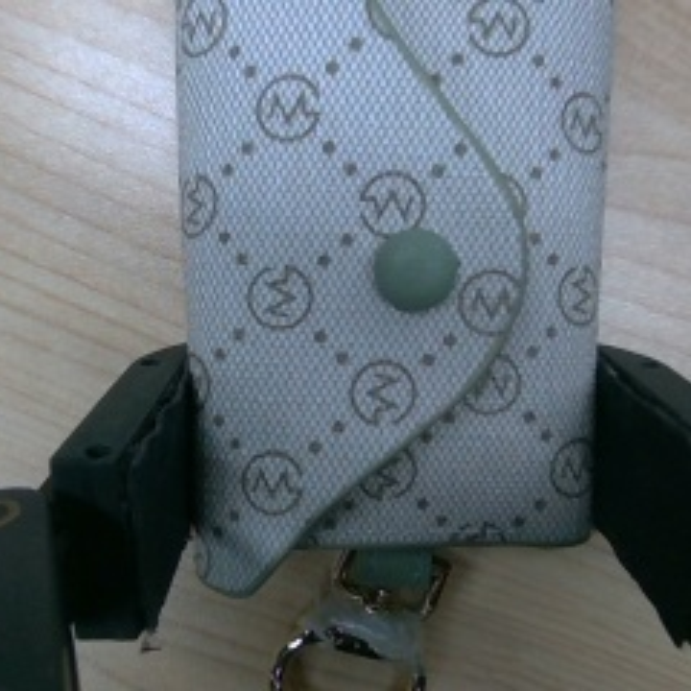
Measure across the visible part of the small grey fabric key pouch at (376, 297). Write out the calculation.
True size ≈ 5.2 cm
Endpoints: (188, 297), (594, 297)
Apparent size = 594 - 188 = 406 px
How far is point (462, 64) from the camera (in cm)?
7.3
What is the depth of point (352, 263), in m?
0.075
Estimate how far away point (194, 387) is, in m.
0.083
